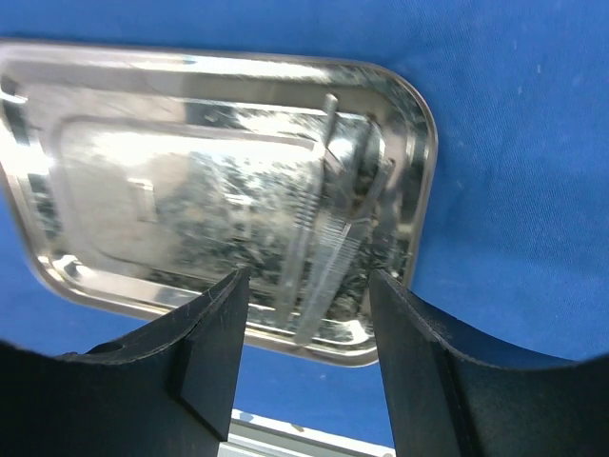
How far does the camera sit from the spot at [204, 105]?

0.178 m

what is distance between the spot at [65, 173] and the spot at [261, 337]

0.155 m

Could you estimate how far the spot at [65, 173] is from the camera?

0.222 m

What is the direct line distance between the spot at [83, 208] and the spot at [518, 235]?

0.244 m

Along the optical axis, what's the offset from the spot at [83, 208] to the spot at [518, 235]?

-0.065 m

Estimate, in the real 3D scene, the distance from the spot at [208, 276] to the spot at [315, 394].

0.108 m

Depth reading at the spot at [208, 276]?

0.229 m

